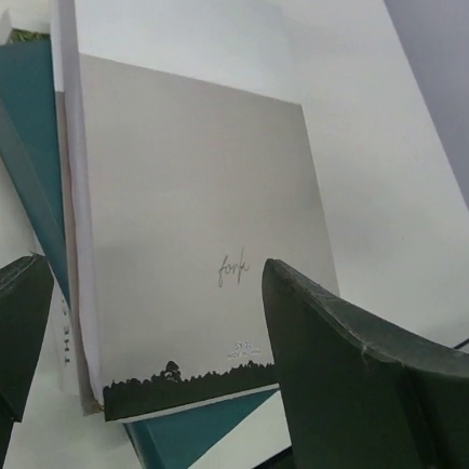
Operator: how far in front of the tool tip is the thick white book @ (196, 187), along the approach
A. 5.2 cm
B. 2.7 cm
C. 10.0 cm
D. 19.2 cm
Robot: C
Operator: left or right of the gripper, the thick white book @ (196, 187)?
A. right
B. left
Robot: A
